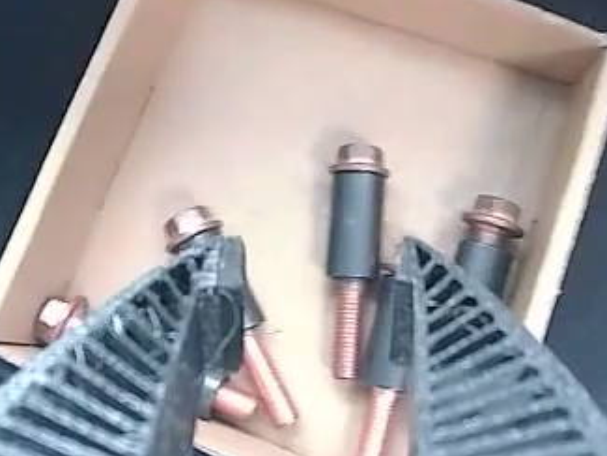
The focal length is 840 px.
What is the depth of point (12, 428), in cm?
9.0
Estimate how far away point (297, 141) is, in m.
0.301
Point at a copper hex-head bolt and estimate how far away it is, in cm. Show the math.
Position in the image: (361, 172)
Edges: (353, 378), (359, 143)
Size in the image = √((359 - 353)² + (378 - 143)²) = 235 px
Actual size ≈ 7.7 cm
Distance = focal length × actual size / size in the image = 840 × 7.7 / 235 = 27.5 cm
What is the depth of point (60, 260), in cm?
28.5
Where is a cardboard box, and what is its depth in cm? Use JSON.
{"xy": [260, 43], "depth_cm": 31.2}
